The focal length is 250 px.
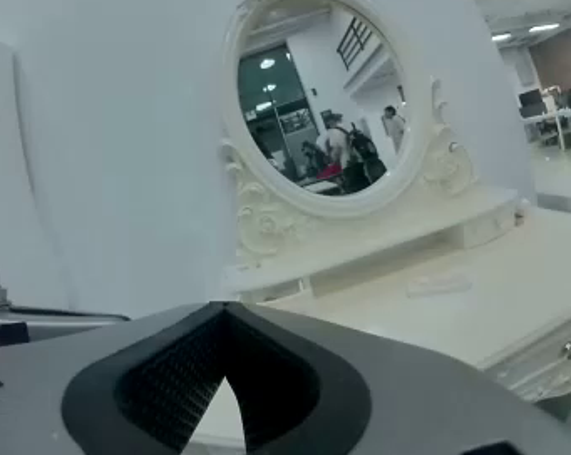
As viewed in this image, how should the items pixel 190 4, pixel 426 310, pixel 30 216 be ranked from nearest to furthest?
pixel 426 310 → pixel 190 4 → pixel 30 216

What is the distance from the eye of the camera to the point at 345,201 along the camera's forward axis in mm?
650

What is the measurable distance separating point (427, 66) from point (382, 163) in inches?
11.59

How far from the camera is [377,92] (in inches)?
24.90

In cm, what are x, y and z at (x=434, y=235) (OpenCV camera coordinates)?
(38.7, 2.9, 63.9)

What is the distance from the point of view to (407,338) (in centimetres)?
40.3

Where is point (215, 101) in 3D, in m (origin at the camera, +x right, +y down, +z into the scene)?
(-0.182, -0.337, 0.599)

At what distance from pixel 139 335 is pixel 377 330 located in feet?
1.47

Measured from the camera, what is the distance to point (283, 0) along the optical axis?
0.53 metres

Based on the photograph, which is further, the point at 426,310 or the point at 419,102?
the point at 419,102

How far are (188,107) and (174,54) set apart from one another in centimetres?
17.0

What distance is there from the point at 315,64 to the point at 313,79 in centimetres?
4.5

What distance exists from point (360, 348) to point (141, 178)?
0.74 m

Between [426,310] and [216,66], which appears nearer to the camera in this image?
[426,310]

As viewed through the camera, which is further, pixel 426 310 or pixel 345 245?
pixel 345 245

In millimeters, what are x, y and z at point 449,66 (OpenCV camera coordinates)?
(483, -420, 578)

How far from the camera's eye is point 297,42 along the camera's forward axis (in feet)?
1.92

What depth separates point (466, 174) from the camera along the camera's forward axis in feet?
2.09

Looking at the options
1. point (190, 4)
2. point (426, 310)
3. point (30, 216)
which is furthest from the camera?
point (30, 216)

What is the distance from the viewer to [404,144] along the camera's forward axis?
644 millimetres

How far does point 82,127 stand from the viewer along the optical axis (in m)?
0.59

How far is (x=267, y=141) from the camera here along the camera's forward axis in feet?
2.11

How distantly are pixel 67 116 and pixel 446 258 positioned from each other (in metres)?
1.17
